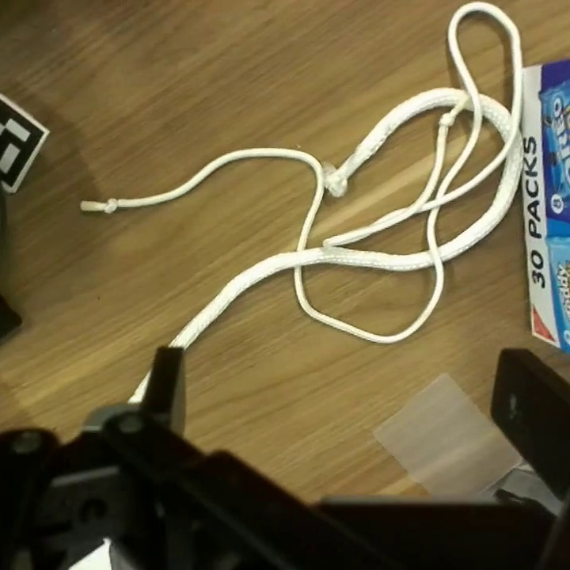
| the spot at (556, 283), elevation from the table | 4.5 centimeters |
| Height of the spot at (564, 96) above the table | 6.6 centimeters |
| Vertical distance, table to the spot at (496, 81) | 0.0 centimeters |
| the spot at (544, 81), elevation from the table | 4.1 centimeters |
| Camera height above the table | 48.7 centimeters |
